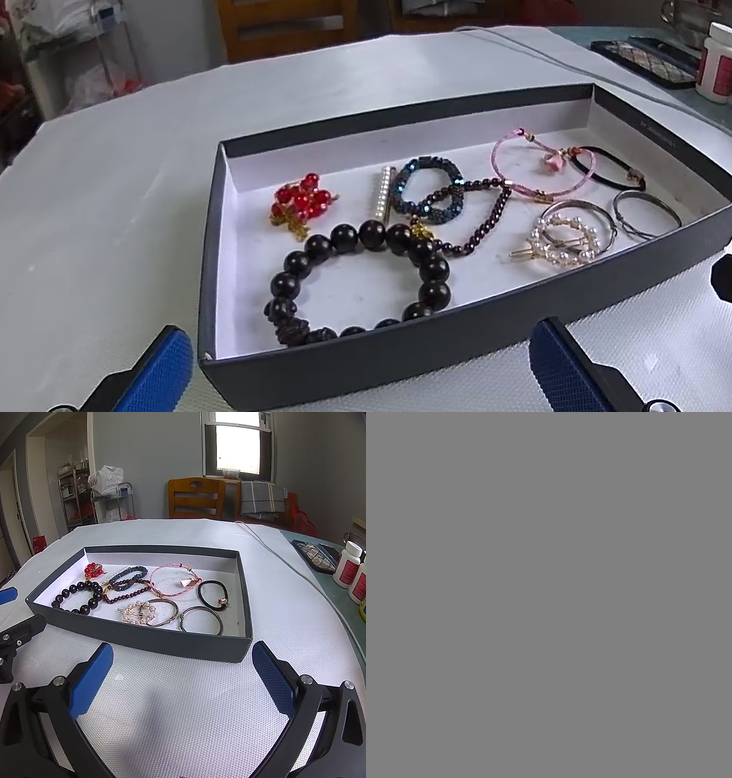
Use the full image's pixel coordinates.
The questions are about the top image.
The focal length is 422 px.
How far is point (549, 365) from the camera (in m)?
0.092
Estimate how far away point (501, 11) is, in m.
1.095
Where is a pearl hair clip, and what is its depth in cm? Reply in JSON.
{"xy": [565, 237], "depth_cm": 21.7}
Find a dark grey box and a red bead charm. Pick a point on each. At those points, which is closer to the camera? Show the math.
Dark grey box: pixel (465, 325), depth: about 14.6 cm
Red bead charm: pixel (302, 202), depth: about 23.6 cm
Compare the depths: 14.6 < 23.6
Answer: dark grey box
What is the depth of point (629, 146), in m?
0.272
